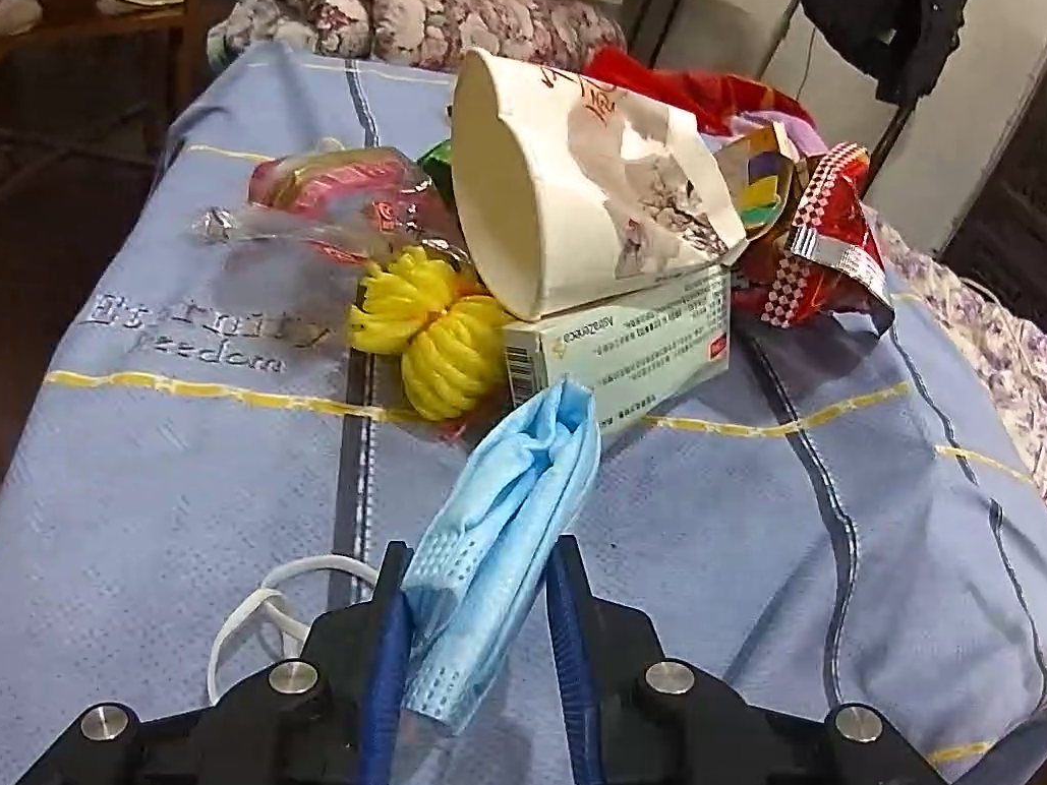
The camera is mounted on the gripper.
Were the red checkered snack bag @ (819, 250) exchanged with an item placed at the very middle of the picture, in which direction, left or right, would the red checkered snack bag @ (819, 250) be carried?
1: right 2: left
2
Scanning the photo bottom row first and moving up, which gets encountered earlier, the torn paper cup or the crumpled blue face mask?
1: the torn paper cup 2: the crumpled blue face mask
2
